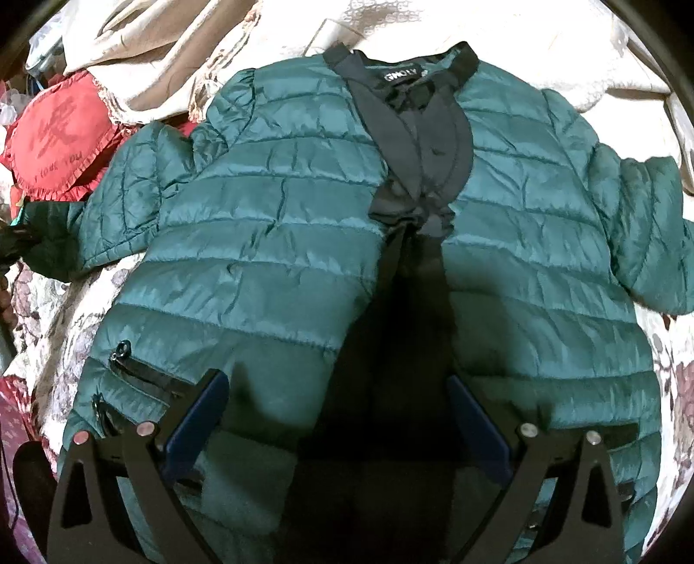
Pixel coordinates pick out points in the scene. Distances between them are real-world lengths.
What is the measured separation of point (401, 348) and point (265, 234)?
0.398ft

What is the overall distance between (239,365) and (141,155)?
0.268m

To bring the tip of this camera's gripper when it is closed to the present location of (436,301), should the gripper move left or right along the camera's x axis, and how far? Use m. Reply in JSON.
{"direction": "right", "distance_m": 0.051}

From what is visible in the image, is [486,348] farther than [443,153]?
No

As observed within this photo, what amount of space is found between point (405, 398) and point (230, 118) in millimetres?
311

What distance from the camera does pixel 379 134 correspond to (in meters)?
0.201

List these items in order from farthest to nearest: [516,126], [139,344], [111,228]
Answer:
[111,228]
[516,126]
[139,344]

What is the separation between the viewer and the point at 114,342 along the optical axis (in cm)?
14.4

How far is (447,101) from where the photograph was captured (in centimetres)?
18.2

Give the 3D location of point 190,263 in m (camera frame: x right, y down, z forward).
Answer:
(-0.104, -0.023, 0.171)

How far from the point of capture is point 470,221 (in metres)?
0.174

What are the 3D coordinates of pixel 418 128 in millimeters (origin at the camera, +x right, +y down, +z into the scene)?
(72, -146, 192)

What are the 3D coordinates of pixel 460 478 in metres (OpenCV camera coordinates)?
(0.053, 0.077, 0.084)

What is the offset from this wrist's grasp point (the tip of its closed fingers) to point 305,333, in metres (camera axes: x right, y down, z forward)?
(-0.016, -0.018, 0.003)

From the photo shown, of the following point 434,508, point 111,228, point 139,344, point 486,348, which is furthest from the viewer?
point 111,228

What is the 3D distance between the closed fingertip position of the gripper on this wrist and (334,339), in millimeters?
15

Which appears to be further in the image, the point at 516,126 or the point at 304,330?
the point at 516,126

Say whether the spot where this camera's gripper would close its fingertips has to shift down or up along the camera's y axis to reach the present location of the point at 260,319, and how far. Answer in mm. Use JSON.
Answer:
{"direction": "up", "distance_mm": 24}

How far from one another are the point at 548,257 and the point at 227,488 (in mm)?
248

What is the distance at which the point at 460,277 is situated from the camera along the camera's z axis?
0.142 m

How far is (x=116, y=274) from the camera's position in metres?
0.211

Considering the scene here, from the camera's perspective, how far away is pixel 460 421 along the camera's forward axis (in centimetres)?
9.0

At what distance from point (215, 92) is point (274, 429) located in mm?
392

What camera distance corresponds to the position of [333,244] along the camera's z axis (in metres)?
0.172

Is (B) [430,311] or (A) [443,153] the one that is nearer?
(B) [430,311]

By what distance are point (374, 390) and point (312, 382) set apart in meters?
0.028

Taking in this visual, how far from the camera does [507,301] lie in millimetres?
128
